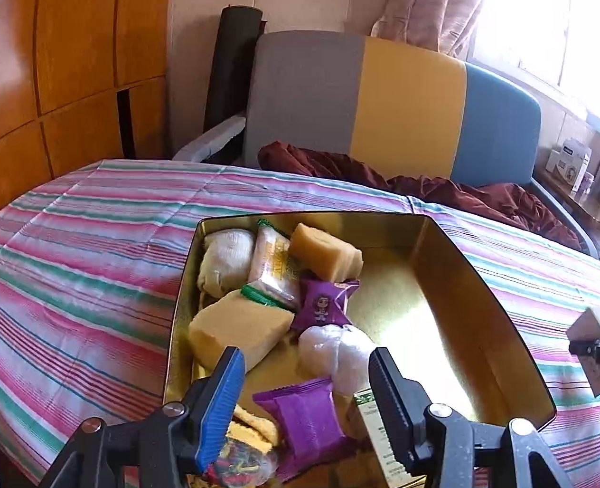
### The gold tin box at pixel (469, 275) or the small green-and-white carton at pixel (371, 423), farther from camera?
gold tin box

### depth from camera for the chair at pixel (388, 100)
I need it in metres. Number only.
0.866

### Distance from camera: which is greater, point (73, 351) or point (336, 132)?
point (336, 132)

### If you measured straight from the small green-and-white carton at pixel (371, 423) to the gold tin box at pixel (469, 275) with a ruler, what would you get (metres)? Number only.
0.187

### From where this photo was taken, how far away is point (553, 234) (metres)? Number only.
0.603

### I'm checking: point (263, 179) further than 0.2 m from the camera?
Yes

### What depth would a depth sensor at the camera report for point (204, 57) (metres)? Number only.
1.077

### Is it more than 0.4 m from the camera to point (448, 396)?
No

